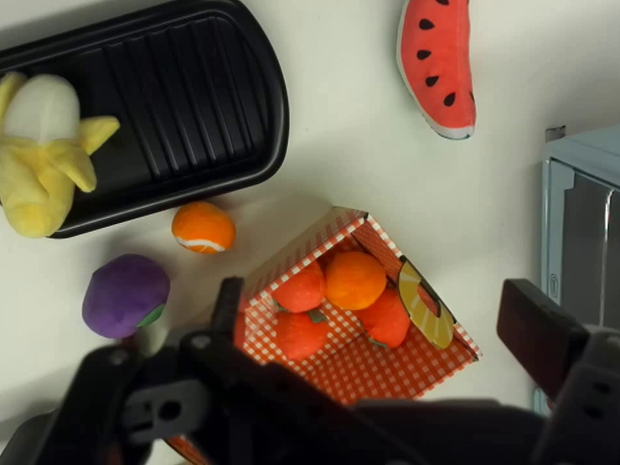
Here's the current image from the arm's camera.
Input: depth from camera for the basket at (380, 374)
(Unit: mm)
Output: 470mm
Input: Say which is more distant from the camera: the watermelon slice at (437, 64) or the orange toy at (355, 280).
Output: the orange toy
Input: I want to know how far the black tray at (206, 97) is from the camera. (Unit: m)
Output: 0.394m
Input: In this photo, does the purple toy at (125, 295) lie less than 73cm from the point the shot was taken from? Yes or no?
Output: yes
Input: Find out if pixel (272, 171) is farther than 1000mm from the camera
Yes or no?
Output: no
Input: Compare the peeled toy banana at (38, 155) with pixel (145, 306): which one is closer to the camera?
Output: the peeled toy banana at (38, 155)
